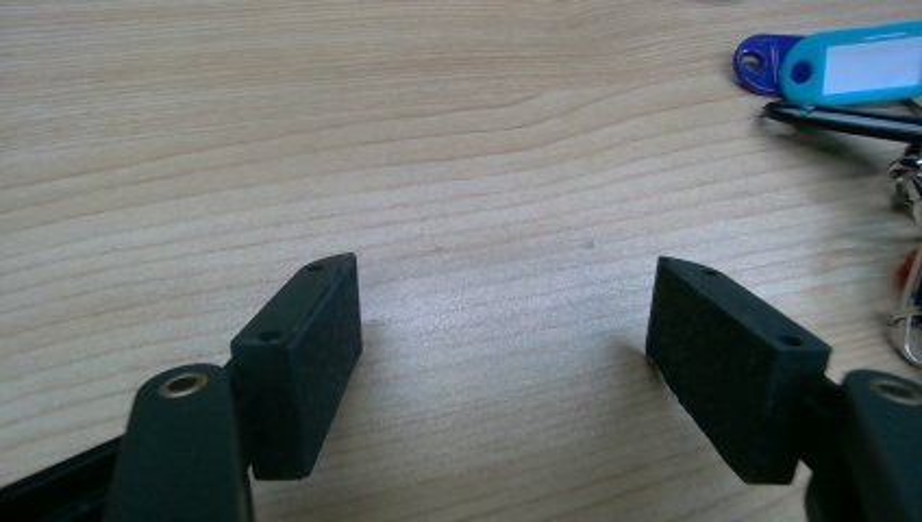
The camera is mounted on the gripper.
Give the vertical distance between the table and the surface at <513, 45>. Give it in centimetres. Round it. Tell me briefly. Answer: It's 0 centimeters up.
